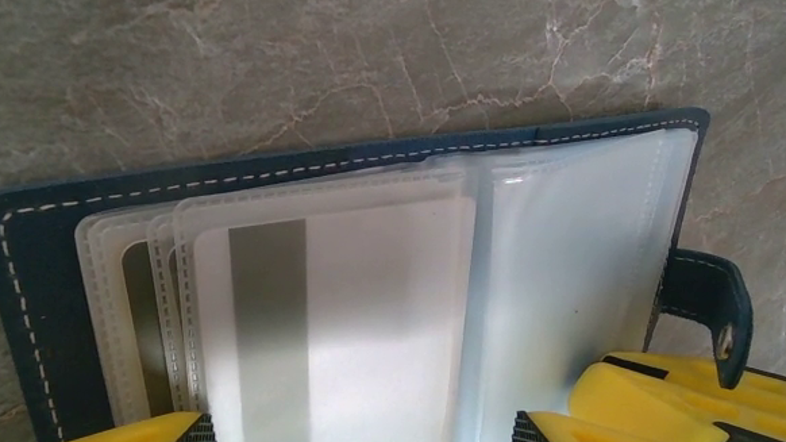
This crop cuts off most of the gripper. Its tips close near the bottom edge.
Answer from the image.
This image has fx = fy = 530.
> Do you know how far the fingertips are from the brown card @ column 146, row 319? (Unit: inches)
1.6
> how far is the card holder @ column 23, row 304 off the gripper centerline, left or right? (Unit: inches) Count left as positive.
2.1
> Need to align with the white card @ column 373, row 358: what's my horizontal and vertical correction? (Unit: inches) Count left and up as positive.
(-0.1, 0.2)
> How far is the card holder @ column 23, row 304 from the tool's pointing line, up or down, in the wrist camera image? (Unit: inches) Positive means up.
1.1
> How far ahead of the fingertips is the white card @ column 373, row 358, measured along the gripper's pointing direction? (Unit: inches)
0.6
